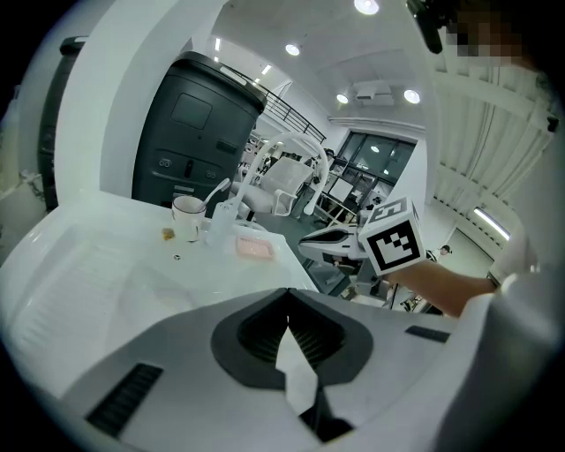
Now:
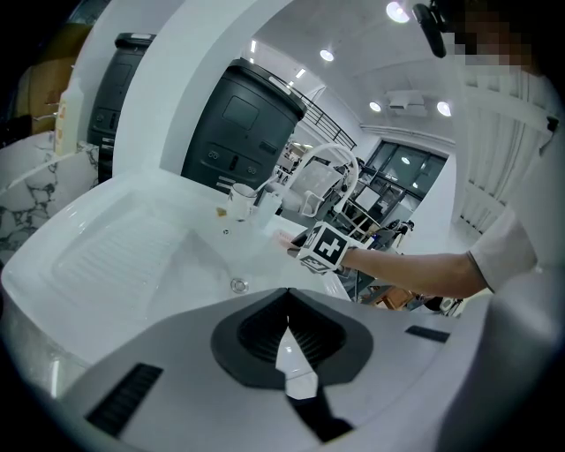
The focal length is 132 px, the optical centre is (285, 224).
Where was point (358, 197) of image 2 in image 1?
[332, 189]
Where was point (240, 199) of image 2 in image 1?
[184, 218]
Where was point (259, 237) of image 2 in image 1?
[219, 257]
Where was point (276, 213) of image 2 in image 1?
[247, 219]
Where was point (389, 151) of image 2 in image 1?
[359, 141]
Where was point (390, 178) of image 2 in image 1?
[361, 167]
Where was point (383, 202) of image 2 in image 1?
[357, 191]
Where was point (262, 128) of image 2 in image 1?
[217, 126]
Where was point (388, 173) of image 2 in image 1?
[359, 163]
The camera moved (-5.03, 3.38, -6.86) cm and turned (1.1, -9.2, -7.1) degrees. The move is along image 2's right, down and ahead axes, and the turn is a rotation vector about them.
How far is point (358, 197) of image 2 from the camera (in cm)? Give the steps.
In image 1: (332, 189)
Lens distortion: too large to triangulate
Depth by eye ≈ 247.3 cm
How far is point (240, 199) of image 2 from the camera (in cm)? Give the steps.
In image 1: (184, 218)
Lens distortion: too large to triangulate
Depth by eye ≈ 34.2 cm
